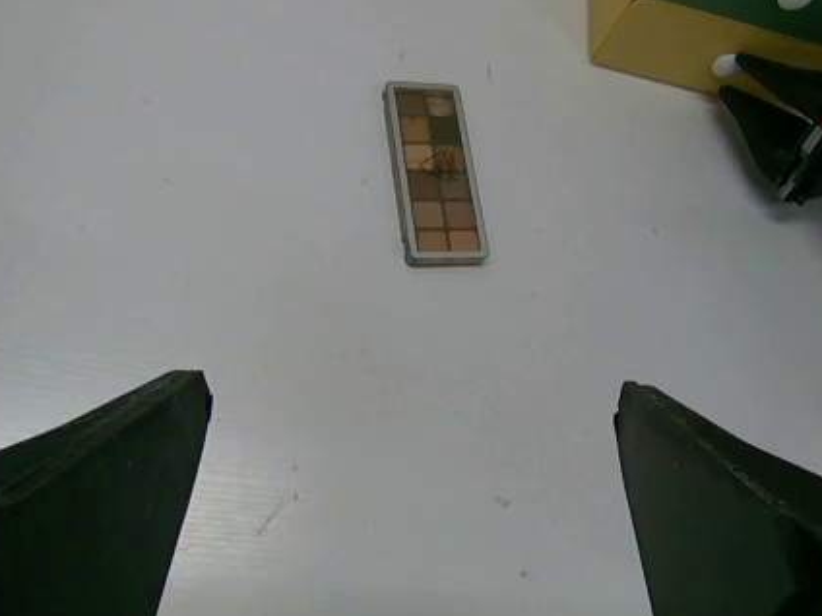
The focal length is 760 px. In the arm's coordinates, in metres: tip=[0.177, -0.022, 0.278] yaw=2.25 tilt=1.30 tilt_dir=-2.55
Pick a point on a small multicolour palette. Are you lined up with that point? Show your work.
Small multicolour palette: pixel (431, 161)
Spot straight below the gripper: (274, 540)
Gap right in the image ≈ 0.077 m
Gap up in the image ≈ 0.237 m
Image right, in the arm's axes = (cos(yaw), sin(yaw)) = (cos(2.25), sin(2.25)) = (-0.628, 0.778)
Image up, in the arm's axes = (-sin(yaw), cos(yaw)) = (-0.778, -0.628)
Move = gap right × image right + gap up × image up = 0.077 × (-0.628, 0.778) + 0.237 × (-0.778, -0.628) = (-0.233, -0.089) m
Goal = tip + move = (0.177, -0.022) + (-0.233, -0.089) = (-0.056, -0.111) m
Distance to move = √((-0.233)² + (-0.089)²) = 0.249 m
Lined up (within 0.02 m)? 0.249 ≥ 0.02, so no
